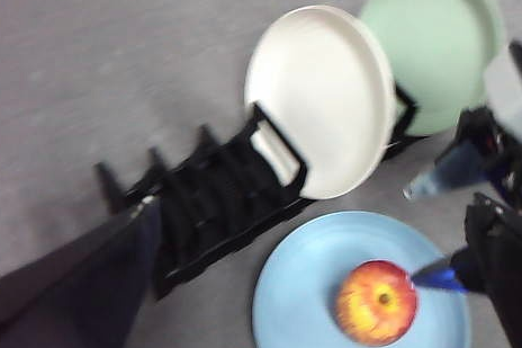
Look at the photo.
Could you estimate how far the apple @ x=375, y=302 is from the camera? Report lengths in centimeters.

About 45.4 cm.

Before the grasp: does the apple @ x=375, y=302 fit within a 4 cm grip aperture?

Nope.

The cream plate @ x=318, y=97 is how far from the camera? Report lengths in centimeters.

About 56.8 cm.

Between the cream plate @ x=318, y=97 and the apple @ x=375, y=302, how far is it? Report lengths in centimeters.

About 22.2 cm.

